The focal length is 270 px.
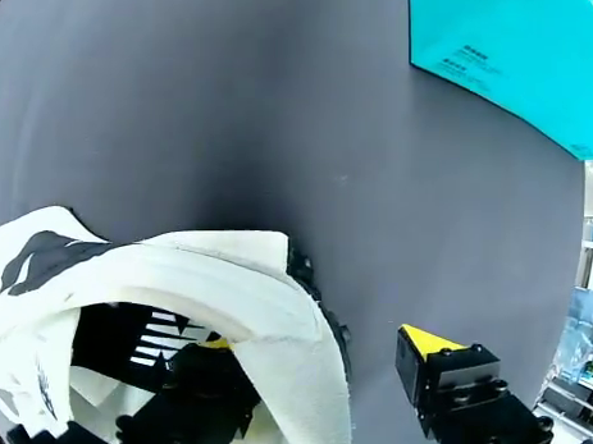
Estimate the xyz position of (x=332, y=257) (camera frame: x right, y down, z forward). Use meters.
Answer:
(0.021, 0.022, 0.160)

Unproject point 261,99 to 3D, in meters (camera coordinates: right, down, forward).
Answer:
(-0.023, -0.073, 0.149)

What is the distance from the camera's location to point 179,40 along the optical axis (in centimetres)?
13.8

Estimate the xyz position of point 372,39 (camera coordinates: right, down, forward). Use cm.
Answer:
(4.9, -13.2, 15.5)

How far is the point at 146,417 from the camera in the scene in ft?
0.16

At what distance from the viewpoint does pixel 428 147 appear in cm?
16.5

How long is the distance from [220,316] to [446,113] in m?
0.20

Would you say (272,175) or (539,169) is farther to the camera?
(539,169)

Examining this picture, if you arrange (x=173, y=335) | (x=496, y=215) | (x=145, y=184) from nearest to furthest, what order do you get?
(x=173, y=335) < (x=145, y=184) < (x=496, y=215)

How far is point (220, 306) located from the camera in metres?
0.07

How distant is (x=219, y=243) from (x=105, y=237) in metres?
0.09

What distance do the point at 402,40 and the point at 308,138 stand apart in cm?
11.3

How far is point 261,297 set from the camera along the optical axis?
0.264ft

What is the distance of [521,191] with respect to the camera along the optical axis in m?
0.18

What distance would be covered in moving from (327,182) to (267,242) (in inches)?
2.05

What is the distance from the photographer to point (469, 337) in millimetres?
181

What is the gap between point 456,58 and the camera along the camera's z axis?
0.13m

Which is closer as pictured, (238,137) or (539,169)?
(238,137)

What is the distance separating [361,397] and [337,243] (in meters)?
0.12

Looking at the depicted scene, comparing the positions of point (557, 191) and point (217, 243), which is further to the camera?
point (557, 191)

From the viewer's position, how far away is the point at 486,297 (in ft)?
0.59

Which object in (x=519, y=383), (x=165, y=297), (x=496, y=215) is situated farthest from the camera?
(x=519, y=383)

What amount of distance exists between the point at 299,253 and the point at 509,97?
0.21 metres
